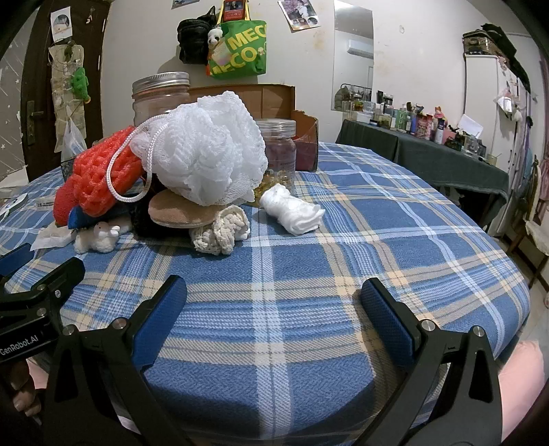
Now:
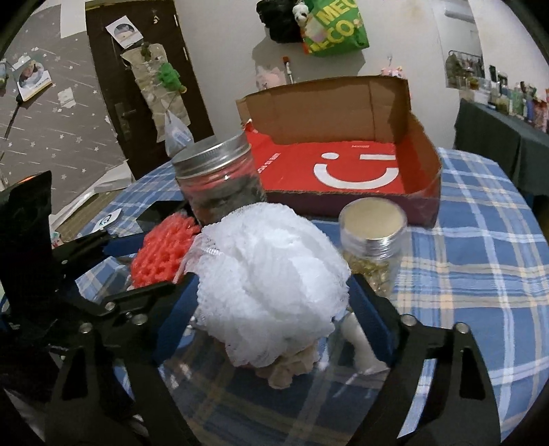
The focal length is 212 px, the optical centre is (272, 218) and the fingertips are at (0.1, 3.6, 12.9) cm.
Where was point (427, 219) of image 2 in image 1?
[309, 166]
